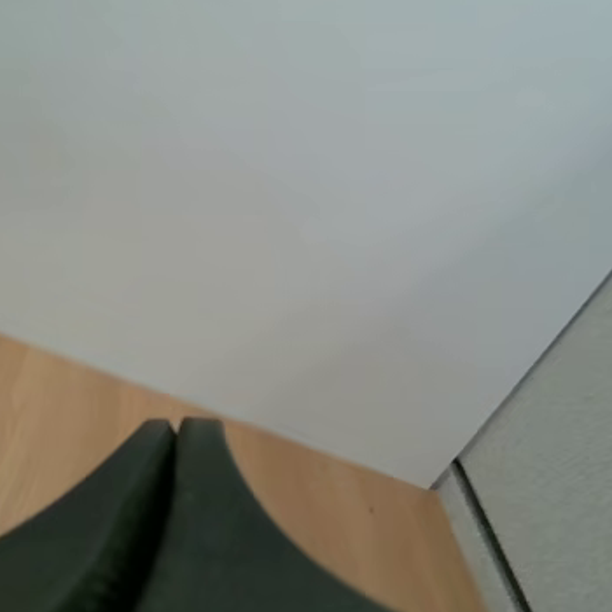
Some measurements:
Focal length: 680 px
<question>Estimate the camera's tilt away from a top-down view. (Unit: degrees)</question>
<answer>67</answer>
